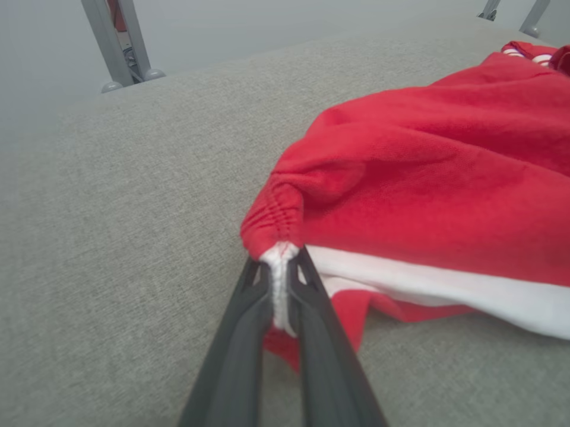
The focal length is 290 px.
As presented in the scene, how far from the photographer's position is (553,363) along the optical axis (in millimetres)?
129

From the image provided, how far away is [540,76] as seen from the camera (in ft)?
0.50

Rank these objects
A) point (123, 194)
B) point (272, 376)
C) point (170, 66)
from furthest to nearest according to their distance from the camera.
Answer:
1. point (170, 66)
2. point (123, 194)
3. point (272, 376)

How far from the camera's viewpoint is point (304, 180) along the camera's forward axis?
0.11 meters

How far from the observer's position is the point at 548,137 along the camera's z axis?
0.14 metres

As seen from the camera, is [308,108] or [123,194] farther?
[308,108]

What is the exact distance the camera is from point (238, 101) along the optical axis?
247 mm

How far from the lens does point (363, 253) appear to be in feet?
0.43

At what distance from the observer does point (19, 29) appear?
1.282 ft

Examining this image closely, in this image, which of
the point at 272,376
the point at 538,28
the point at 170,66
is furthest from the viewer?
the point at 538,28

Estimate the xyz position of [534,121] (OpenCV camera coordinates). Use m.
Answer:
(0.122, -0.045, 0.140)

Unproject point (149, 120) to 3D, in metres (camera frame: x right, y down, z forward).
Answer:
(-0.104, -0.072, 0.227)

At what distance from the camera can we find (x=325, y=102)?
0.24 meters

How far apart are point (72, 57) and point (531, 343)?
0.63 meters

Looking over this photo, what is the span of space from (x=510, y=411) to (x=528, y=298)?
1.96 inches

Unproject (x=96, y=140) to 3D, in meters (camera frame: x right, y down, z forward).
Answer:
(-0.136, -0.053, 0.211)

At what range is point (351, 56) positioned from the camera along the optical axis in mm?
316

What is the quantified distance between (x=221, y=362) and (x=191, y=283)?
8.6 cm

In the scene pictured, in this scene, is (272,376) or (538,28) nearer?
(272,376)

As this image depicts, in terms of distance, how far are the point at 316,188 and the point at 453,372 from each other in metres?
0.10

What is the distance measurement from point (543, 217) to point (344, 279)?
0.300 ft

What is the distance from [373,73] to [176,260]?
0.26m

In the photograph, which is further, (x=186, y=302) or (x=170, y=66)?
(x=170, y=66)
